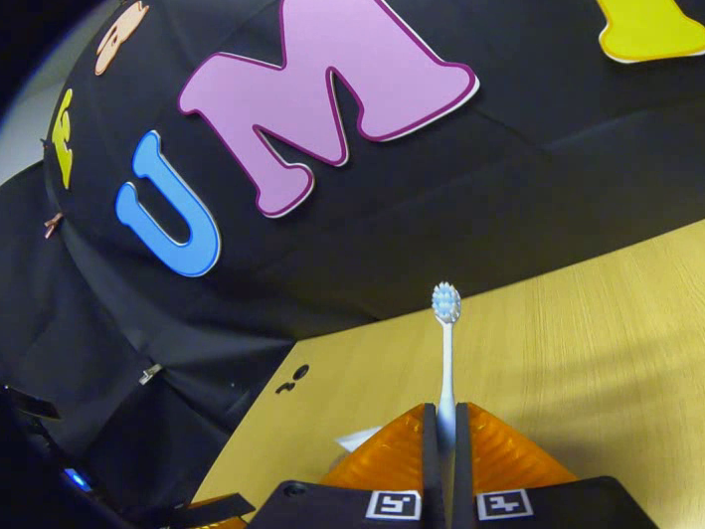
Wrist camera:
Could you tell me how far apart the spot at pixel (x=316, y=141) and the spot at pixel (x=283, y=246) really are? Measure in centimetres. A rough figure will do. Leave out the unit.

22

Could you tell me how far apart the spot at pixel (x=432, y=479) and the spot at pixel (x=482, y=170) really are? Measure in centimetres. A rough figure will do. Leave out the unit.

37

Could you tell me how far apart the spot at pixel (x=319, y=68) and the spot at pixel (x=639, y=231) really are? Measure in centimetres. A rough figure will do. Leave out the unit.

50

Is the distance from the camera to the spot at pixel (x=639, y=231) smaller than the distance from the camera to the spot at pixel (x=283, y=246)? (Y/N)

Y

